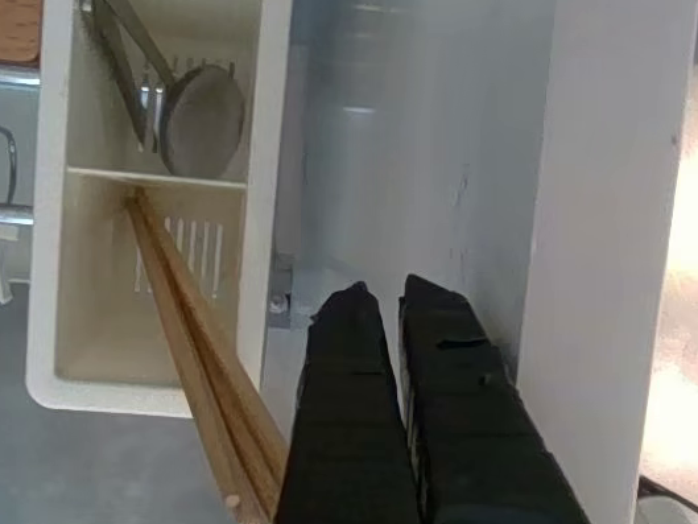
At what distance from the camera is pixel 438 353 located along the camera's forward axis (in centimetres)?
12.0

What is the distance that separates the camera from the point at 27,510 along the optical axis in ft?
2.615

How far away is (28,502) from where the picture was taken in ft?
2.614

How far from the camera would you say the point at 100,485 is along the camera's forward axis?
804 mm
